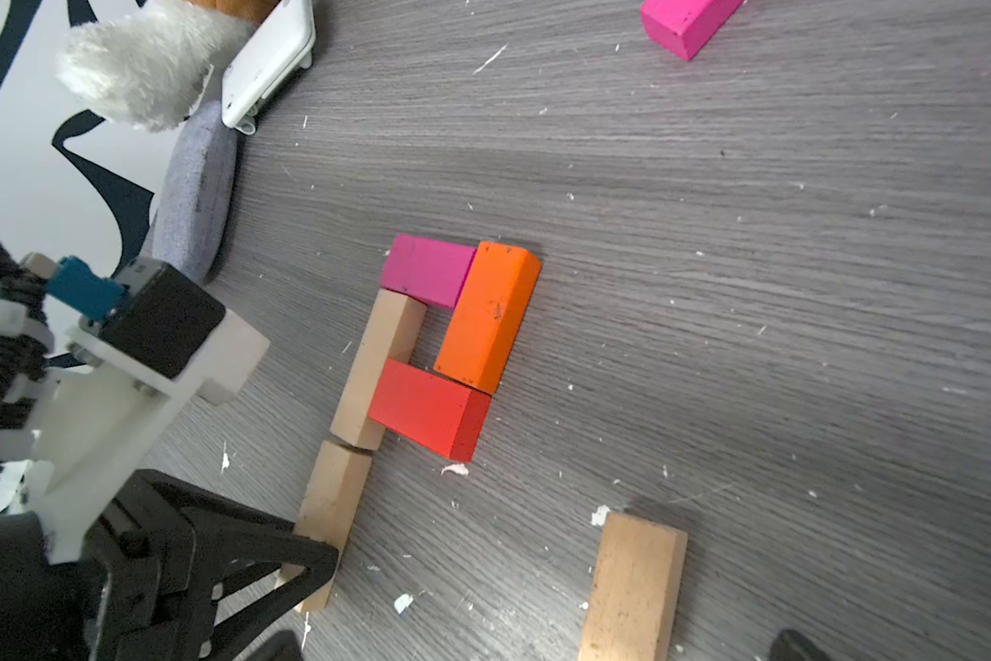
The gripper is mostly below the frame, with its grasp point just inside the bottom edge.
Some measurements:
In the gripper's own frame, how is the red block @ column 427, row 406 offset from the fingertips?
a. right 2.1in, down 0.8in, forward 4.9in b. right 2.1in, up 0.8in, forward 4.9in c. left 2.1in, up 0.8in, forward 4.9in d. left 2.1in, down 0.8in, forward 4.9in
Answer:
d. left 2.1in, down 0.8in, forward 4.9in
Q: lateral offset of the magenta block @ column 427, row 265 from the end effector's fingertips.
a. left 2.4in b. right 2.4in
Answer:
a. left 2.4in
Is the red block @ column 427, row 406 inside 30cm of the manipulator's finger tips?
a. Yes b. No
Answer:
a. Yes
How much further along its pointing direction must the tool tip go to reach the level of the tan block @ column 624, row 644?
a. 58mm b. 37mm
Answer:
b. 37mm
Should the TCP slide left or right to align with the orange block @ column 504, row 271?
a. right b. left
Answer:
b. left
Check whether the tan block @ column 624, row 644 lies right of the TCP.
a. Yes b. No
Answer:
a. Yes
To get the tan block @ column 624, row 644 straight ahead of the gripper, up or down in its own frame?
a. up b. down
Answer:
b. down
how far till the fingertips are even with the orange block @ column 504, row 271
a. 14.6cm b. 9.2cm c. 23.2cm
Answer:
a. 14.6cm
